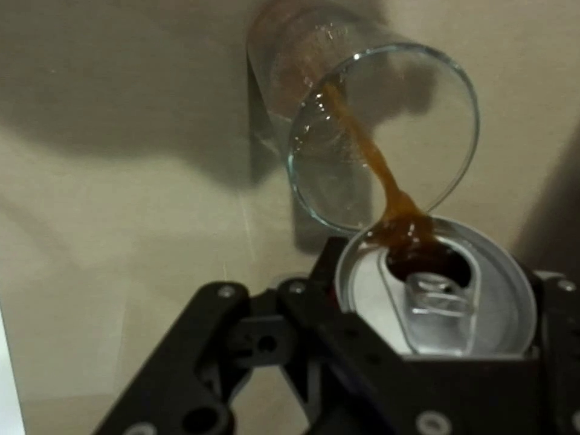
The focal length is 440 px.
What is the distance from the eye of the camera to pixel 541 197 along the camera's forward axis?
40.2 centimetres

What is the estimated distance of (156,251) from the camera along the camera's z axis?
350mm

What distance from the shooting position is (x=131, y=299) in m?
0.371

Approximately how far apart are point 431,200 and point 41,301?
0.314 meters

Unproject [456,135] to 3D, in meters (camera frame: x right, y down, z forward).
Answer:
(0.133, -0.066, 0.345)

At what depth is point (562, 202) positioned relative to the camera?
0.411 meters

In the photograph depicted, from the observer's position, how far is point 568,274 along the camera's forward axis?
47.6 cm

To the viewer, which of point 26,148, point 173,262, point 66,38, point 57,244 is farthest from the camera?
point 173,262

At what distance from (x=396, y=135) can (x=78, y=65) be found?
0.214m

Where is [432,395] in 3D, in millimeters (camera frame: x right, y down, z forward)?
(24, 31, 74)

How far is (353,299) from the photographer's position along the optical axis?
0.461ft

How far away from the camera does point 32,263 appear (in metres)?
0.335

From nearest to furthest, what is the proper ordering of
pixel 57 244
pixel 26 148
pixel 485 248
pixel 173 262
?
1. pixel 485 248
2. pixel 26 148
3. pixel 57 244
4. pixel 173 262

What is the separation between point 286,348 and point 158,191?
0.746ft

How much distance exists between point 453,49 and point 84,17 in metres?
0.232

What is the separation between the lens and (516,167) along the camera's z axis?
374mm

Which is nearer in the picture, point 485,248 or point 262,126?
point 485,248

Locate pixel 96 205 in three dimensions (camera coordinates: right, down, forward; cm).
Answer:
(-13.3, -0.8, 31.9)

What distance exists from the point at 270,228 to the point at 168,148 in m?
0.101

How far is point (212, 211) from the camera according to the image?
1.115 feet

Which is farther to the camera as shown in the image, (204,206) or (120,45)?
(204,206)

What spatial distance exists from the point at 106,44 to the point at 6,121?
0.250 ft
